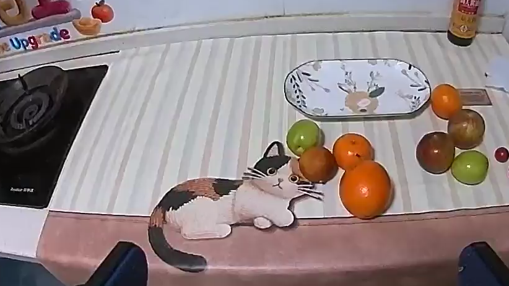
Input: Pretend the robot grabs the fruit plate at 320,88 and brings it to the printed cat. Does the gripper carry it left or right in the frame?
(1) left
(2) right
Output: (1) left
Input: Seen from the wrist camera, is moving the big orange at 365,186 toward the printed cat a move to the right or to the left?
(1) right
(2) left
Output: (2) left
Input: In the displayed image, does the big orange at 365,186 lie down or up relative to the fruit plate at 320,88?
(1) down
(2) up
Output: (1) down
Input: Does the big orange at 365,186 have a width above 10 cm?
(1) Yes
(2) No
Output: (2) No
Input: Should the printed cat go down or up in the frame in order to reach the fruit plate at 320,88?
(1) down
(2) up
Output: (2) up
